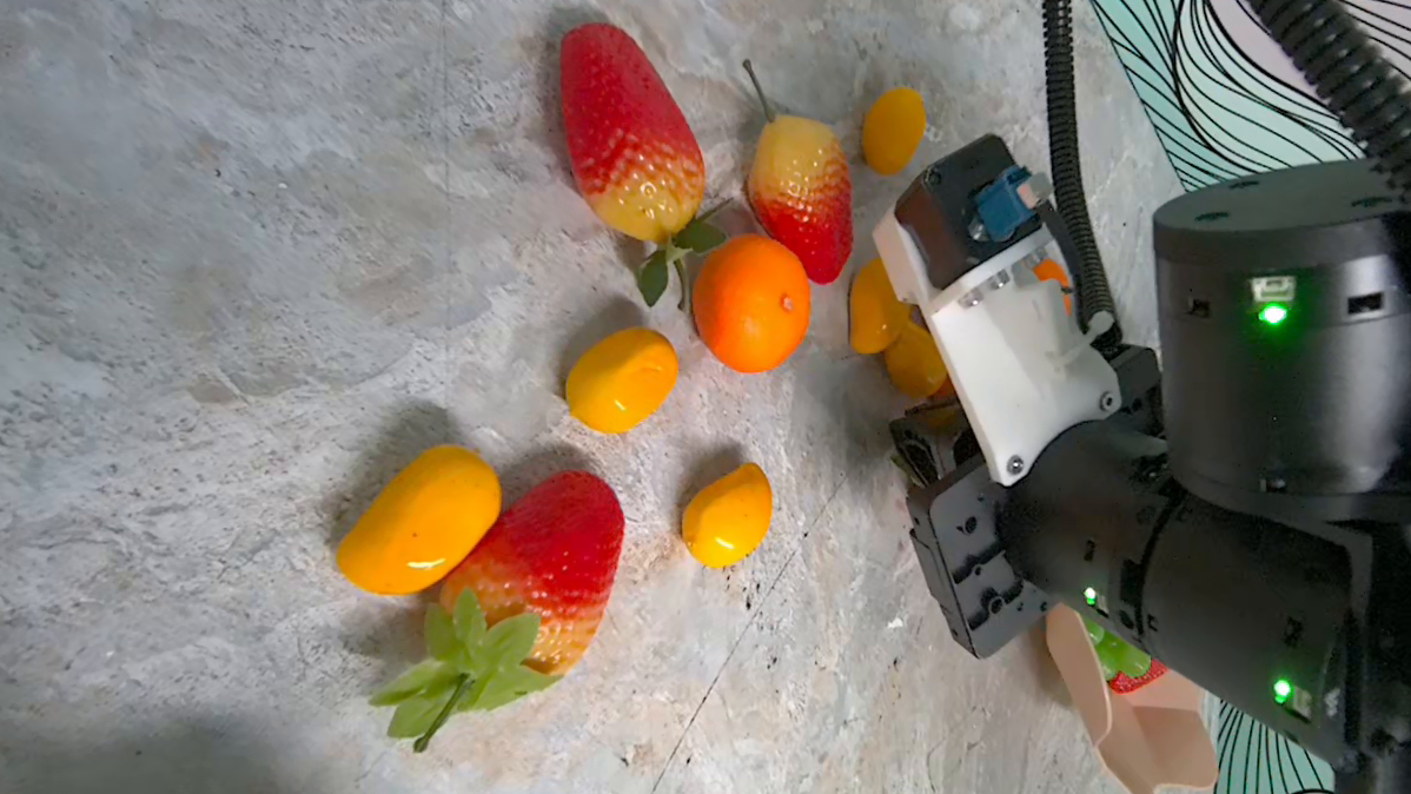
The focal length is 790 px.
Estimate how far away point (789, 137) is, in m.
0.28
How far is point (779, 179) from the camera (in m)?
0.28
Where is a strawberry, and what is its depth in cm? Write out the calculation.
Pixel: (795, 186)
Edge pixels: (746, 182), (850, 177)
Size in pixels = sqrt((850 - 746)^2 + (182 - 177)^2) = 104 px
Physical size ≈ 3.8 cm
Distance = focal length * physical size / size in pixels = 790 * 3.8 / 104 = 28.9 cm
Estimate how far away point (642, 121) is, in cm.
22.5
